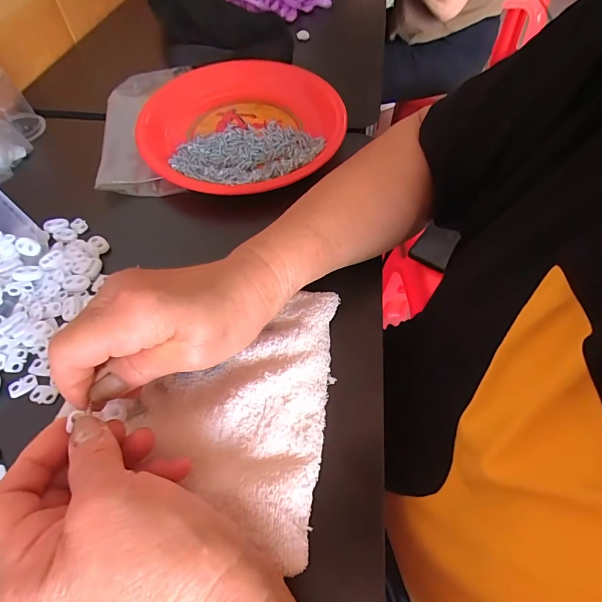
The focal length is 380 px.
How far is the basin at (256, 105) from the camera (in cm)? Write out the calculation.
Opposite edges: (135, 128), (347, 126)
Actual size ≈ 24.7 cm
Size in the image = √((347 − 135)² + (128 − 126)²) = 212 px
Distance = focal length × actual size / size in the image = 380 × 24.7 / 212 = 44.3 cm
